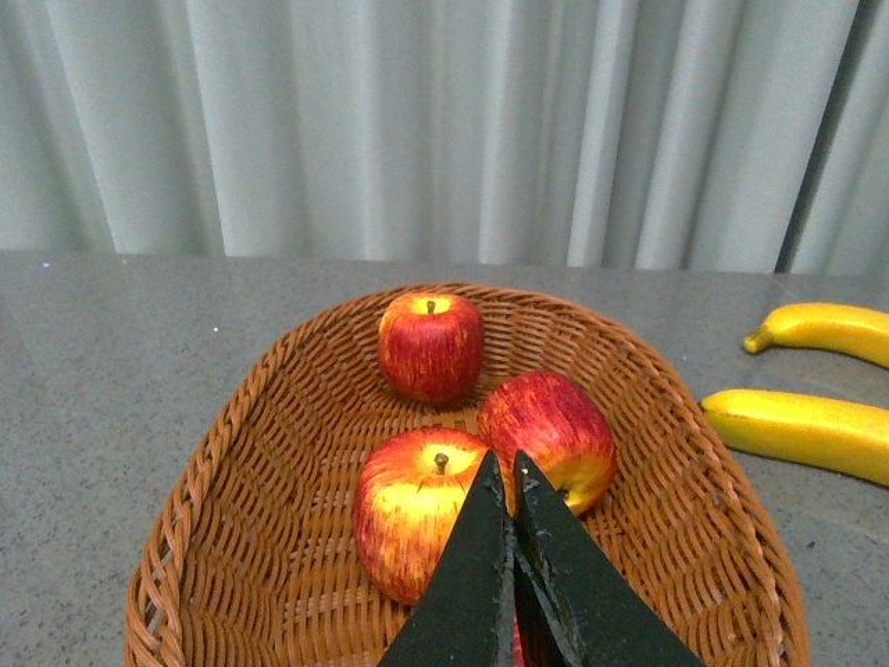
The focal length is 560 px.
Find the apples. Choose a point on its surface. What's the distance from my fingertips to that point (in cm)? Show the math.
Where the fingertips would meet: at (492, 458), depth: about 10.2 cm
Apples: at (409, 507), depth: about 21.3 cm
Forward = object depth - fingertip depth = 21.3 - 10.2 = 11.1 cm
Right of the fingertips: about -2.2 cm
Down from the fingertips: about 4.3 cm
Total distance = sqrt(forward^2 + right^2 + down^2) = sqrt(11.1^2 + (-2.2)^2 + 4.3^2) = 12.1 cm
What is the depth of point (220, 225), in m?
0.665
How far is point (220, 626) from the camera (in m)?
0.202
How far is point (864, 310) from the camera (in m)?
0.465
